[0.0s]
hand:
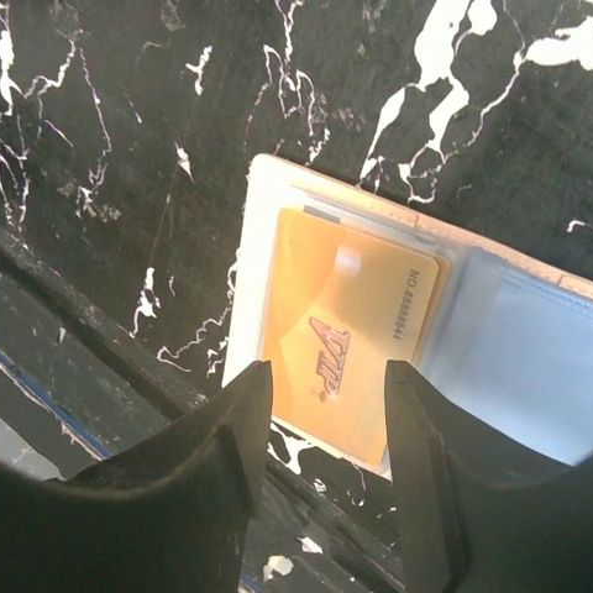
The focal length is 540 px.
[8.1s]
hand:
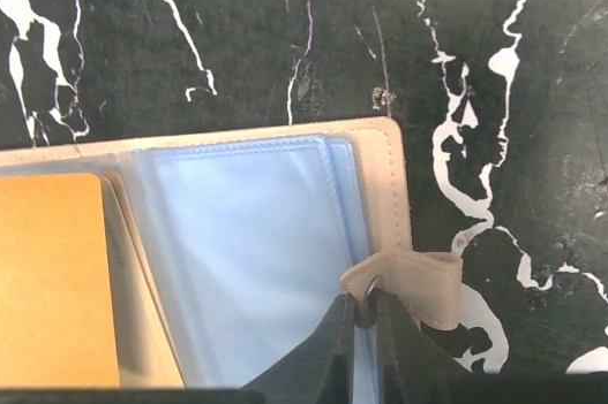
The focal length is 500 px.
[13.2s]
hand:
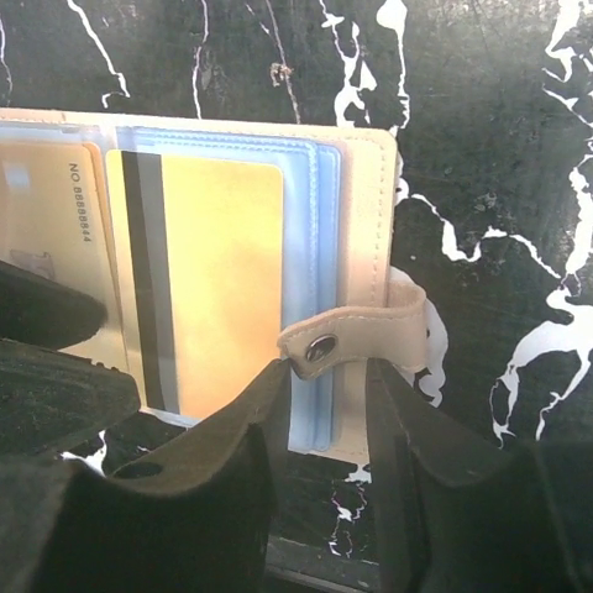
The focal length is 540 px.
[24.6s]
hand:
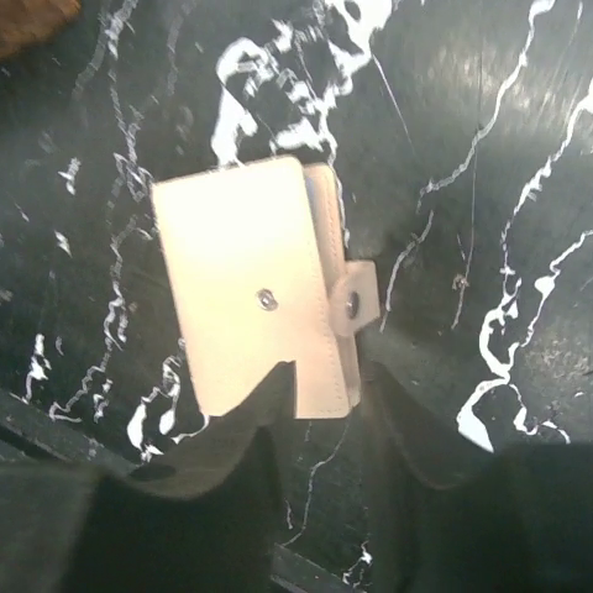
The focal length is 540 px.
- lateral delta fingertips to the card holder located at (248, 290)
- Left by 26 millimetres
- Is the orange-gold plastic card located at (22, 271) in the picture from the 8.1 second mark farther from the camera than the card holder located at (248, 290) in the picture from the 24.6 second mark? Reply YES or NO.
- NO
